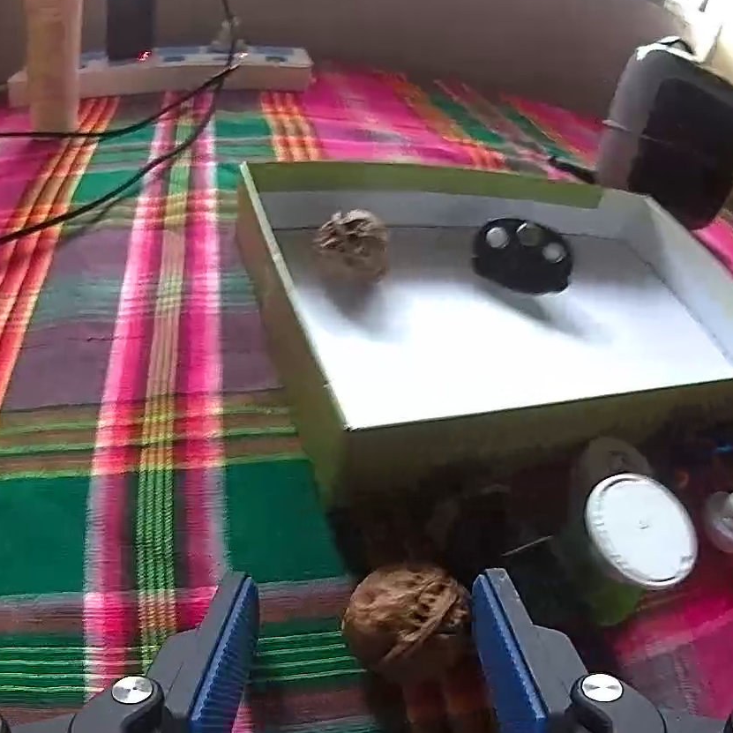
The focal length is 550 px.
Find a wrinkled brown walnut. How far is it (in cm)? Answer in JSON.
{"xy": [406, 619], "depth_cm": 11.2}
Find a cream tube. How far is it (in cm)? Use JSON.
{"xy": [63, 58], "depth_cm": 23.5}
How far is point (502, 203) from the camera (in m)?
0.25
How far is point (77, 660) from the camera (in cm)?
11.2
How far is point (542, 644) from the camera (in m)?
0.09
